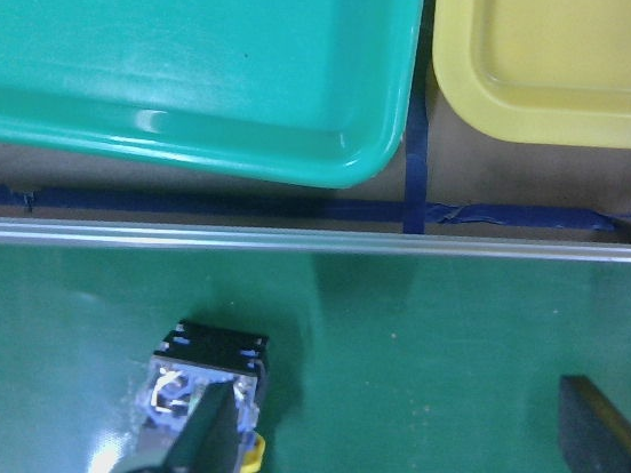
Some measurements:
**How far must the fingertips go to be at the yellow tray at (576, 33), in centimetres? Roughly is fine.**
17 centimetres

